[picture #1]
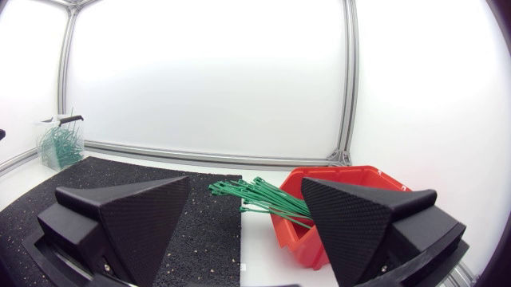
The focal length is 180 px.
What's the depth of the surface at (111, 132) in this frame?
About 619 mm.
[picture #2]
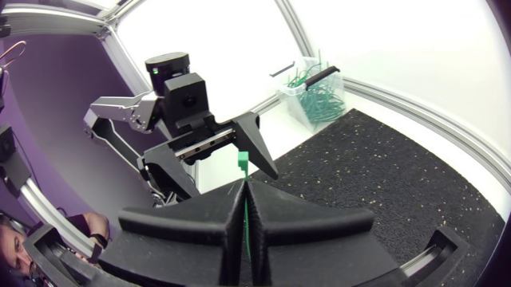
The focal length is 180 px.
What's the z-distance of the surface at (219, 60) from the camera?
Estimated at 735 mm.
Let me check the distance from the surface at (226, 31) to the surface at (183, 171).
It comes to 712 mm.
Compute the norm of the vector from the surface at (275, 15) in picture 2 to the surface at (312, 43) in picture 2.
About 211 mm.
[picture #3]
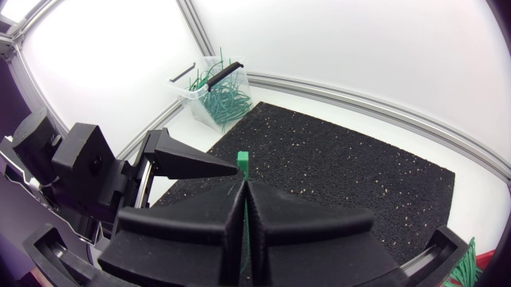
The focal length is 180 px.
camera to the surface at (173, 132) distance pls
Estimated at 663 mm.
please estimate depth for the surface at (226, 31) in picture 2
It's roughly 686 mm from the lens.
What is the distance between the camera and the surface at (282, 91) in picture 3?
The depth is 600 mm.
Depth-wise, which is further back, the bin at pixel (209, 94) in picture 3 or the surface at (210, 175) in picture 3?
The bin at pixel (209, 94) in picture 3 is farther.
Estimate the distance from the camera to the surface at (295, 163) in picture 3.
About 376 mm from the camera.
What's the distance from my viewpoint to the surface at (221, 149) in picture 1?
Approximately 642 mm.
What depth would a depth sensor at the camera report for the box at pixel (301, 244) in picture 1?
It's 193 mm away.
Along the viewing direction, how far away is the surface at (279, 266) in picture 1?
228 mm from the camera.
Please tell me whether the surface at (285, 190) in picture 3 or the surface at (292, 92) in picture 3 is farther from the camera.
Looks like the surface at (292, 92) in picture 3.
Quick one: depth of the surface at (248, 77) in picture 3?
It's about 695 mm away.
